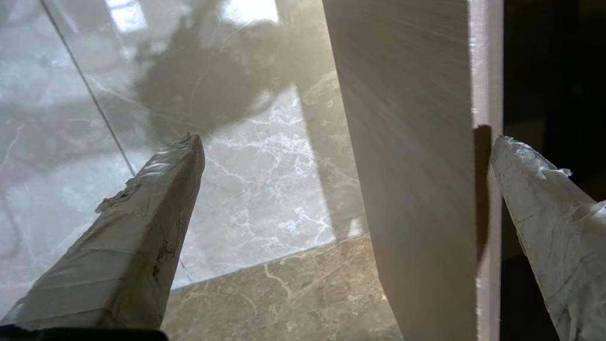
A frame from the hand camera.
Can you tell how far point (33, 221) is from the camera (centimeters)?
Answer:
I'd say 64.3 cm.
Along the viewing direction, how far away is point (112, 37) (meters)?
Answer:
Roughly 0.536 m.
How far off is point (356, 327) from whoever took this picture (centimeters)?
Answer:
56.0 cm, roughly.
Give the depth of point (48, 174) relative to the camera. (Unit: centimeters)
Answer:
I'd estimate 61.0 cm.
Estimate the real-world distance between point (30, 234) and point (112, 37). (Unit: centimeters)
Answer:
Roughly 36.8 cm.
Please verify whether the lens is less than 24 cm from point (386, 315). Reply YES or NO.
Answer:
NO
